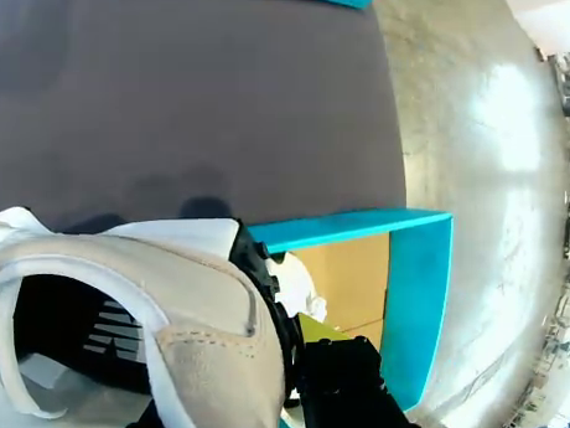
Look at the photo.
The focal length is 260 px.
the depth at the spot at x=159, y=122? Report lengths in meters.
0.317 meters, roughly.

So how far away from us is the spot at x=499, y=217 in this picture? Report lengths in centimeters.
Roughly 190.2 centimeters from the viewpoint.

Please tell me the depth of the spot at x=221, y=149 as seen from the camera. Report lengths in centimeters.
About 34.8 centimeters from the camera.

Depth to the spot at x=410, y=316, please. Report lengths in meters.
About 0.393 meters.

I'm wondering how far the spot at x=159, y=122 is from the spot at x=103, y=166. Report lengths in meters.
Around 0.102 meters.

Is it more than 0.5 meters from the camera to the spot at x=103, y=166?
no

